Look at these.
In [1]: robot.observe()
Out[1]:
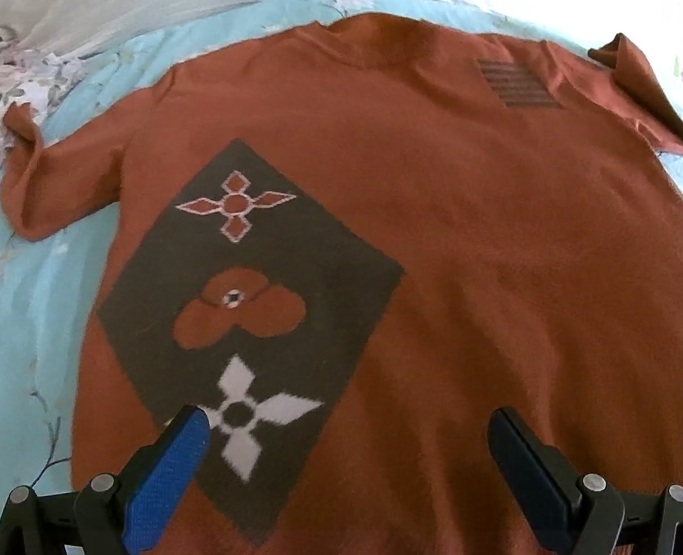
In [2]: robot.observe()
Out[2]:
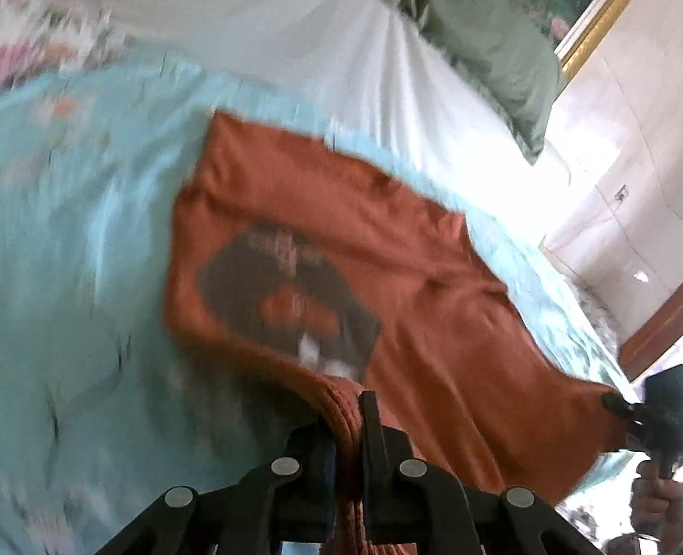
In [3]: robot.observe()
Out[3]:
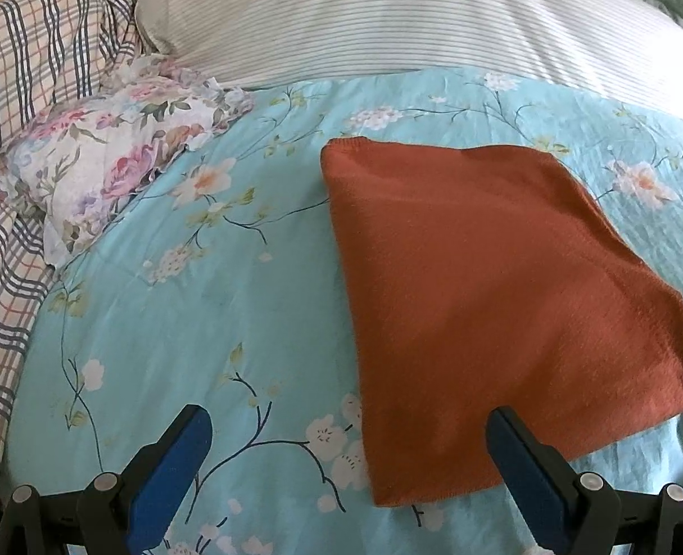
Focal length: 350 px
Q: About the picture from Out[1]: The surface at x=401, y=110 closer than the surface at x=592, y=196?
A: No
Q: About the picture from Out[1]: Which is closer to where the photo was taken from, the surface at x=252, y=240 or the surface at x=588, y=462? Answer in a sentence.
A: When the surface at x=252, y=240 and the surface at x=588, y=462 are compared by distance to the camera, the closer is the surface at x=588, y=462.
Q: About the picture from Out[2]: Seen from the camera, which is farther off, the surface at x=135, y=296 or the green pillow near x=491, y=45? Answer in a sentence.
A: As for the surface at x=135, y=296 and the green pillow near x=491, y=45, the farther away is the green pillow near x=491, y=45.
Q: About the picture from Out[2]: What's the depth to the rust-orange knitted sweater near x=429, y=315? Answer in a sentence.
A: The range from the camera to the rust-orange knitted sweater near x=429, y=315 is 39.0 centimetres.
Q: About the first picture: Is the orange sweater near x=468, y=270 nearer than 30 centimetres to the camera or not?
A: Yes
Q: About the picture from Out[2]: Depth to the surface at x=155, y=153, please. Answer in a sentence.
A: The surface at x=155, y=153 sits 31.9 centimetres from the camera.
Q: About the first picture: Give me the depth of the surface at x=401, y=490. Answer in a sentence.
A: The range from the camera to the surface at x=401, y=490 is 12.3 centimetres.
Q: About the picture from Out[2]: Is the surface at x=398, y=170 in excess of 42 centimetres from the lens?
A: Yes
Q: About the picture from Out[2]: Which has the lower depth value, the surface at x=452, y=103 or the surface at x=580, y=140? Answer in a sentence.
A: Looking at the surface at x=452, y=103 and the surface at x=580, y=140, the camera sits closer to the surface at x=452, y=103.
